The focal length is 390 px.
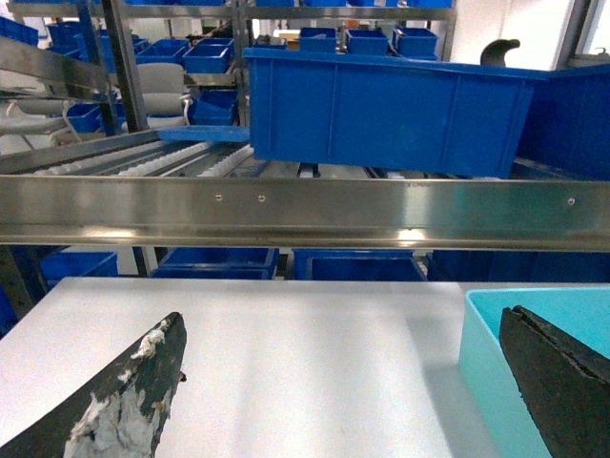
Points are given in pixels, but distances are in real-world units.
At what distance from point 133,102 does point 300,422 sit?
1.139 m

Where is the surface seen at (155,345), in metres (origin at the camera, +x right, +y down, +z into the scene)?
(-0.033, 0.023, 0.082)

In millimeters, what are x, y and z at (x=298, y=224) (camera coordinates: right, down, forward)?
(-18, -16, 526)

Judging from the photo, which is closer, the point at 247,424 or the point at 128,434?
the point at 128,434

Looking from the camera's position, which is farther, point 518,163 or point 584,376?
point 518,163

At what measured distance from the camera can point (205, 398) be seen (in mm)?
416

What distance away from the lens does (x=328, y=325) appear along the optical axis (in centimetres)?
52.1

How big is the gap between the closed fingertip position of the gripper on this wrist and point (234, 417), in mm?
350

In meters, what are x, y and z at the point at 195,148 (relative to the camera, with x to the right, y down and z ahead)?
(-0.316, -0.241, 1.052)

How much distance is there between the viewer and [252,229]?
1.715 ft

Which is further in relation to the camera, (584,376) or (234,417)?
(234,417)

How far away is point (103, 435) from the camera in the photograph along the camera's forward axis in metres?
0.066

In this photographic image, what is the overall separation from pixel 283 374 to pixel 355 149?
38.4 centimetres

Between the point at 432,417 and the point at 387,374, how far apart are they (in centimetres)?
6.8

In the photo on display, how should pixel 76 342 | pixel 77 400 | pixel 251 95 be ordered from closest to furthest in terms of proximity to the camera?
pixel 77 400 → pixel 76 342 → pixel 251 95

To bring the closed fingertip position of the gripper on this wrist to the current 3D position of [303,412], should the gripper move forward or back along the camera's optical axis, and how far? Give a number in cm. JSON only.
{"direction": "forward", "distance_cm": 30.2}

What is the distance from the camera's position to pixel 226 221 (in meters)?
0.523

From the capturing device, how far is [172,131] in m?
1.176

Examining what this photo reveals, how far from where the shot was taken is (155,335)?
0.085 metres

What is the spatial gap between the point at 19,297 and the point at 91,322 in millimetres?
291

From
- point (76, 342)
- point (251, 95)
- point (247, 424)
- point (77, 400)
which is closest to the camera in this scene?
point (77, 400)

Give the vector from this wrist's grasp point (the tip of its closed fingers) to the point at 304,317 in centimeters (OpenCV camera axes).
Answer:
(-1.9, 8.9, 43.7)

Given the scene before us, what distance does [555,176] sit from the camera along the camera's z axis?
0.589 metres

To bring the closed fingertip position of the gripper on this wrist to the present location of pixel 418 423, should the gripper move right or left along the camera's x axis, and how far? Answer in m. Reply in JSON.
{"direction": "right", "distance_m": 0.100}

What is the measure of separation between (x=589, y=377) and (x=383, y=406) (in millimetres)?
368

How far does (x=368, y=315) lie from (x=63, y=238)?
423 mm

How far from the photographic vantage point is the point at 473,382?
41.2 cm
